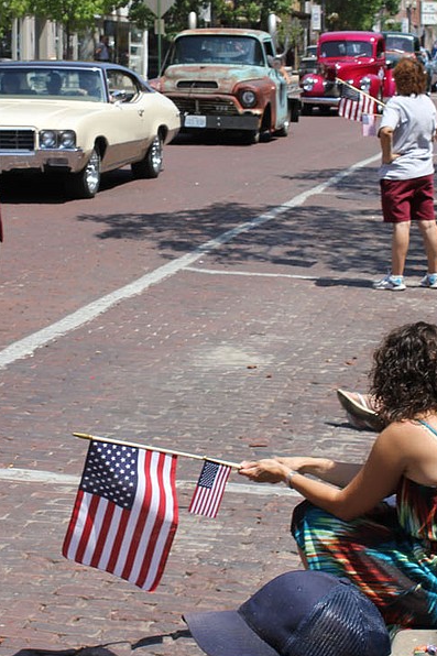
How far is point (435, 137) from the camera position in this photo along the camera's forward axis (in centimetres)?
1241

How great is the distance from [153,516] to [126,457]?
0.23 metres

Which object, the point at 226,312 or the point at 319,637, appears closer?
the point at 319,637

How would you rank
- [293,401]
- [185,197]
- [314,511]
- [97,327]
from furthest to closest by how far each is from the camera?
[185,197], [97,327], [293,401], [314,511]

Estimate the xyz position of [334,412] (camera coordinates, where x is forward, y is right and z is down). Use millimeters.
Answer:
(8404, 642, 466)

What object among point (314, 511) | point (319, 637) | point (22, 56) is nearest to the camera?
point (319, 637)

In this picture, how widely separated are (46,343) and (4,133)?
8.18 metres

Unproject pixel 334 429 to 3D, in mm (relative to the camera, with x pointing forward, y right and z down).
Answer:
(7999, 611, 536)

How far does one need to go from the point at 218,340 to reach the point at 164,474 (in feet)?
18.1

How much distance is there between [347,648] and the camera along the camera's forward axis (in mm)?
2363

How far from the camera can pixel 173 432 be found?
7.76m

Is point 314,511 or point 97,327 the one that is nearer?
point 314,511

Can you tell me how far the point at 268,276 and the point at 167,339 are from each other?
9.78 feet

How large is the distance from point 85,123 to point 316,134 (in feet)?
48.9

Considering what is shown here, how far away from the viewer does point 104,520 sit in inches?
191

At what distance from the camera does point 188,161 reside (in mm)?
24606

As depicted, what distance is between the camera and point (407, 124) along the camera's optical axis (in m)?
12.0

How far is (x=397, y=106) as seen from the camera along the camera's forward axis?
39.4 feet

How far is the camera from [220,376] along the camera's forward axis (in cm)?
914

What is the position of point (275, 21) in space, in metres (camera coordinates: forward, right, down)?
(41.34, 1.62, -8.58)

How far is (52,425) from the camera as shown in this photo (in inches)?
310

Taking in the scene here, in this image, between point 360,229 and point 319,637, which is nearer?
point 319,637

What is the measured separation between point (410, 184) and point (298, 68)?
43.3 m
